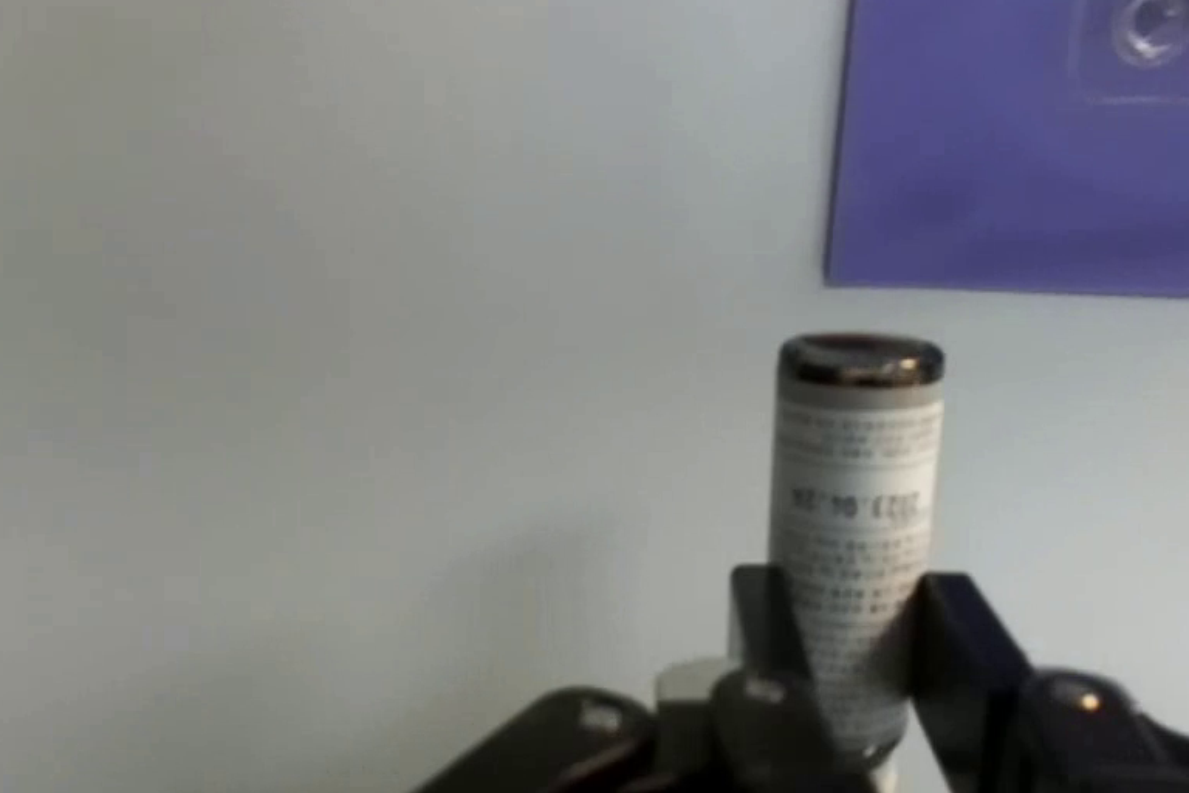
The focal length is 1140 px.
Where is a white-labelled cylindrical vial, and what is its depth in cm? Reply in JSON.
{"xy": [856, 439], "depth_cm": 15.6}
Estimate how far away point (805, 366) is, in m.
0.159
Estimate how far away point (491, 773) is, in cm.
11.0
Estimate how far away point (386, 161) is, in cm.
24.8
